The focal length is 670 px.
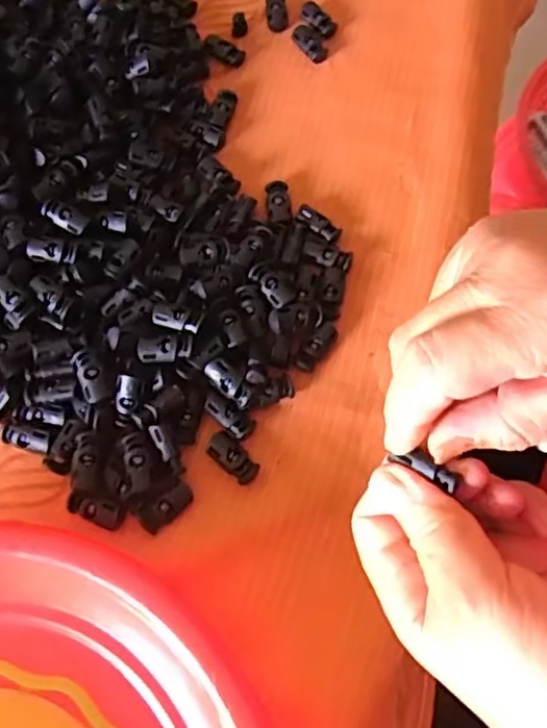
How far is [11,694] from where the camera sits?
0.293 meters

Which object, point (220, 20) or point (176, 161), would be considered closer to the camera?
point (176, 161)

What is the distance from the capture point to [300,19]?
1.374 ft

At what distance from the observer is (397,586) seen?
254mm

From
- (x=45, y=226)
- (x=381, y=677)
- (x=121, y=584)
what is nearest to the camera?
(x=121, y=584)

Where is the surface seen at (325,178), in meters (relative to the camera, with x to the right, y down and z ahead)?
(0.031, -0.111, 0.389)

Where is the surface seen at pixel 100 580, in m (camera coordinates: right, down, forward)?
(-0.071, 0.087, 0.284)

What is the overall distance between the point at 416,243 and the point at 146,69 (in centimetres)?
18.6

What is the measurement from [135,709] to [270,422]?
13.5cm

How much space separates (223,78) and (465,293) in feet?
0.853

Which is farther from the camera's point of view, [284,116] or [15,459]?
[284,116]

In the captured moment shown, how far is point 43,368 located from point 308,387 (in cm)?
13.4

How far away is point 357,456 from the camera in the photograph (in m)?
0.336

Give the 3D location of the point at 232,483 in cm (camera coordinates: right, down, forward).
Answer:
(-2.0, 5.6, 32.9)

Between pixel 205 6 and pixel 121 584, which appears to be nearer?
pixel 121 584

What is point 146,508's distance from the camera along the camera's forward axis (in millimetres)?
322

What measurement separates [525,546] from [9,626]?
0.218 m

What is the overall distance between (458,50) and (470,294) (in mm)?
257

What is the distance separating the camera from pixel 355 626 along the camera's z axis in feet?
1.034

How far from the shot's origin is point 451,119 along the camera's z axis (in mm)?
394

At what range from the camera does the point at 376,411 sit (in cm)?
34.2

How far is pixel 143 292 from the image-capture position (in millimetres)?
341

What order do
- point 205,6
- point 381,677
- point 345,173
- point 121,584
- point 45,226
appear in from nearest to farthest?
point 121,584 < point 381,677 < point 45,226 < point 345,173 < point 205,6
